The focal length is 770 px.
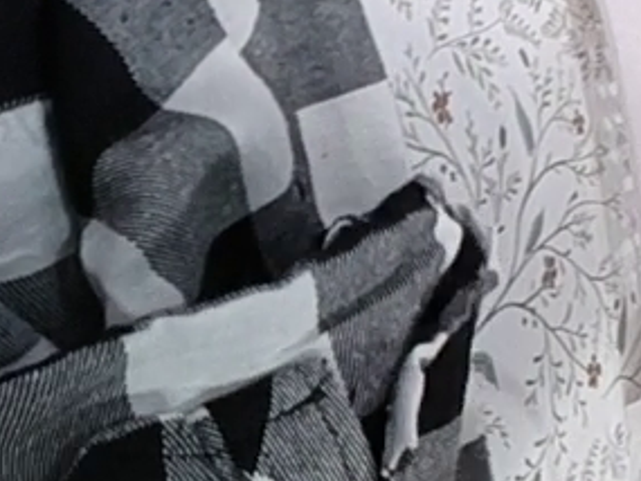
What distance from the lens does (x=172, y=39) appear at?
0.17 meters

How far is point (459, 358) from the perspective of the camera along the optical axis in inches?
7.64

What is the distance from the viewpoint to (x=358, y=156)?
22.1 cm

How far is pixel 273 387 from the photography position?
0.14m

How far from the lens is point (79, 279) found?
5.91 inches

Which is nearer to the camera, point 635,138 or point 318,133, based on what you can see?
point 318,133

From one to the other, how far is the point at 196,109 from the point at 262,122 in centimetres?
2.0

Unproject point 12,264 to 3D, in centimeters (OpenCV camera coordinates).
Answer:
(-5.9, 0.5, 14.0)

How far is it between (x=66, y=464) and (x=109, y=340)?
0.02 meters

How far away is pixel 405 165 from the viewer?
0.23m

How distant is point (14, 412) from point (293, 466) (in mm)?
52

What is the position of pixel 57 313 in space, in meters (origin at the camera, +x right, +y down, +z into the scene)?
(-0.052, 0.015, 0.146)

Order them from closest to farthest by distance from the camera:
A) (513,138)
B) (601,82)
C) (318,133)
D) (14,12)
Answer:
(14,12), (318,133), (513,138), (601,82)

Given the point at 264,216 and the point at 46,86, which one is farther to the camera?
the point at 264,216

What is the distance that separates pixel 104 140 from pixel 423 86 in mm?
149

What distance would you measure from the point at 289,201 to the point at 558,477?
23.2 centimetres

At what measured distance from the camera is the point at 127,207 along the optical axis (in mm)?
140

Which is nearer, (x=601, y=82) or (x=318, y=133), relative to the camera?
(x=318, y=133)

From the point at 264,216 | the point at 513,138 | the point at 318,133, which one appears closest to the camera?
the point at 264,216

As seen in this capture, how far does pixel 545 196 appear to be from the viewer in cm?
34.1

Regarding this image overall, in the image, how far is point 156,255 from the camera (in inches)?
5.47

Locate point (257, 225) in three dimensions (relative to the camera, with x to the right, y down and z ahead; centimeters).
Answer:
(-1.4, -0.3, 17.5)

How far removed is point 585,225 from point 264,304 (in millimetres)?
280
